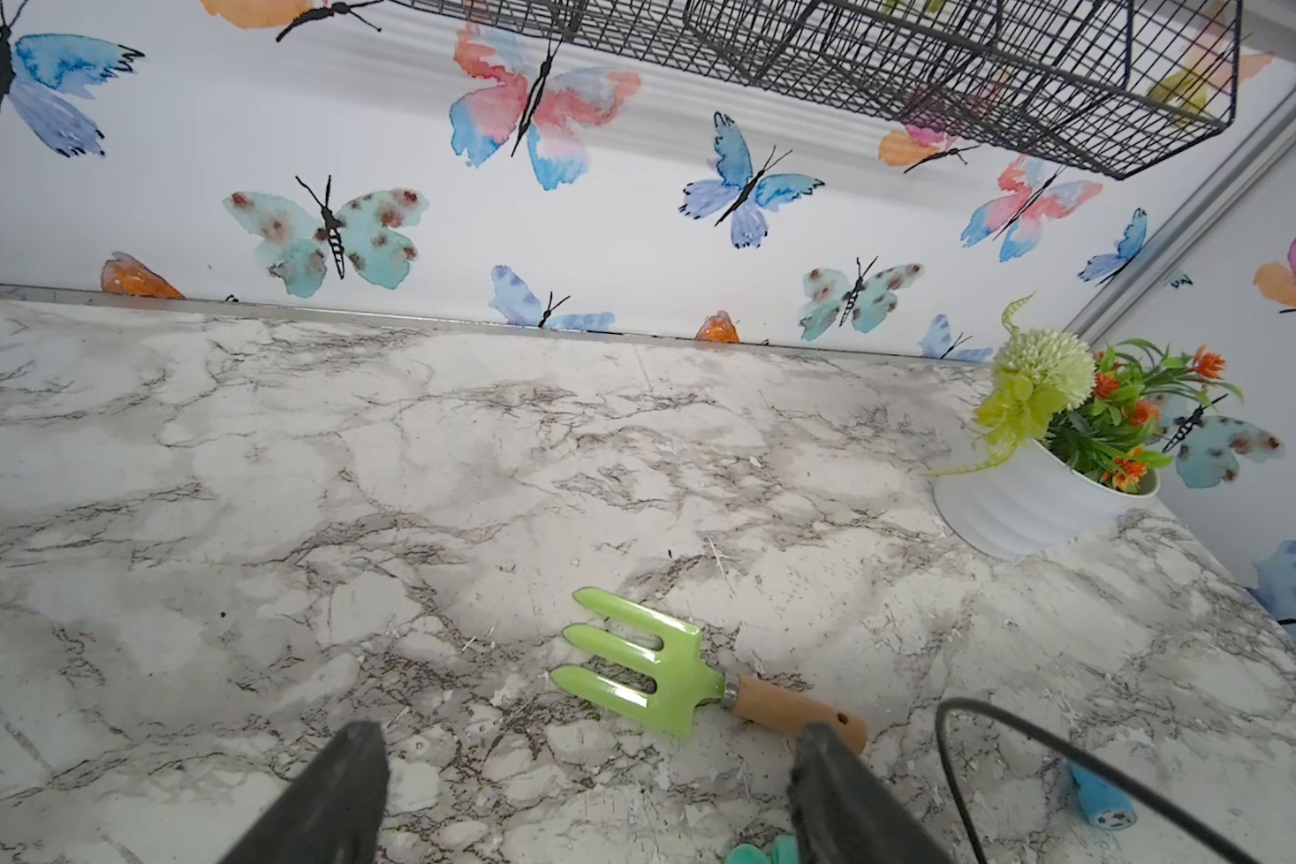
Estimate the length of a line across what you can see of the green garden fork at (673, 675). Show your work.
Real size: about 18.7 cm
Edges: (563, 634), (863, 747)
Size in the image = sqrt((863 - 563)^2 + (747 - 634)^2) = 321 px
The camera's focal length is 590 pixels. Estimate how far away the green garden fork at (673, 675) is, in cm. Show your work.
Depth = focal length * real size / size in the image = 590 * 18.7 / 321 = 34.4 cm
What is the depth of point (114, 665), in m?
0.305
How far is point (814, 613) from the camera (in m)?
0.439
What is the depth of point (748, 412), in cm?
57.5
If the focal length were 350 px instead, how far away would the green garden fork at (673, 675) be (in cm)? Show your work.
Depth = focal length * real size / size in the image = 350 * 18.7 / 321 = 20.4 cm
